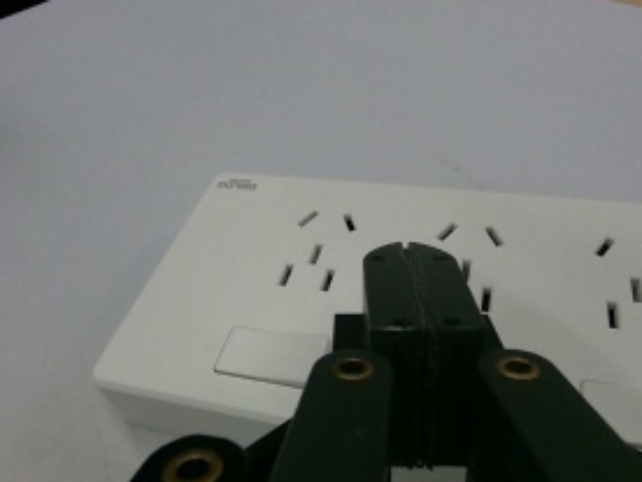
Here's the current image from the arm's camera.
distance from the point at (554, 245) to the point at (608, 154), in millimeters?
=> 83 mm
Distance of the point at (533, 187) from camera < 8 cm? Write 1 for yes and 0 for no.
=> 0
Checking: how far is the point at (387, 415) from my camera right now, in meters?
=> 0.061 m
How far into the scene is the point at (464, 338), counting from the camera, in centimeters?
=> 7.4 cm
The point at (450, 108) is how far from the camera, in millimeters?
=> 234 mm
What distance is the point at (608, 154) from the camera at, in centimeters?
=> 19.4 cm
